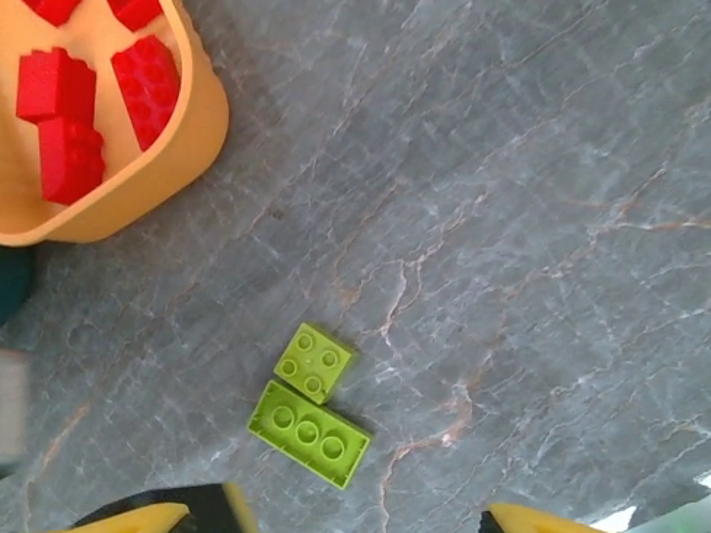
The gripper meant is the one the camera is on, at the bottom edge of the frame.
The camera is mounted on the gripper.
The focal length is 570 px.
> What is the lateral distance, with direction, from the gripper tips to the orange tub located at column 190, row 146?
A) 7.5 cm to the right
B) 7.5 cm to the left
B)
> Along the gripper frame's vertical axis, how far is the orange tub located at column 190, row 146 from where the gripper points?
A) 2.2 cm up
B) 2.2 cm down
A)
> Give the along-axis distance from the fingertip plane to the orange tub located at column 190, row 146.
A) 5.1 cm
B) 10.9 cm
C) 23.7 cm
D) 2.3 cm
C)
